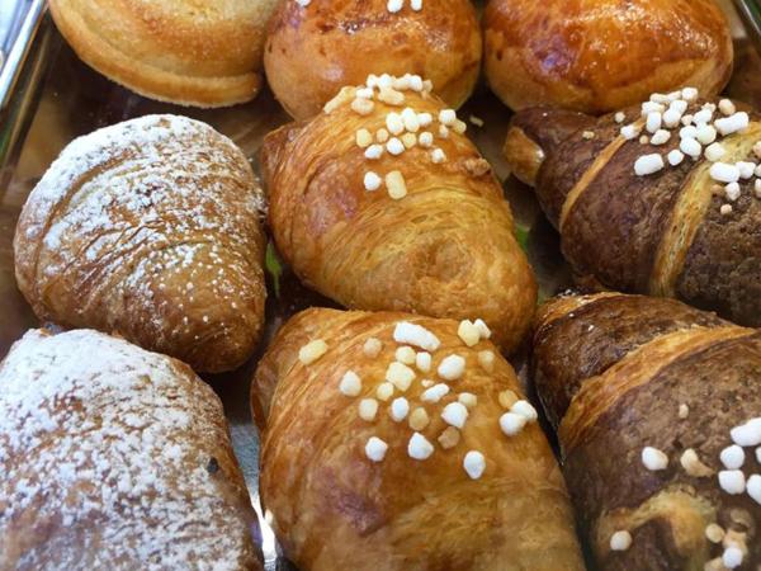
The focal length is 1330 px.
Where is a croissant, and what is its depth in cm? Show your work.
Position in the image: (396, 211)
Edge pixels: (284, 127), (530, 315)
Apparent size = sqrt((530 - 284)^2 + (315 - 127)^2) = 310 px
True size ≈ 10.5 cm
Depth = focal length * true size / apparent size = 1330 * 10.5 / 310 = 45.0 cm
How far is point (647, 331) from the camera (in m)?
0.413
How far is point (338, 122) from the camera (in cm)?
46.4
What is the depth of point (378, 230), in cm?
44.4
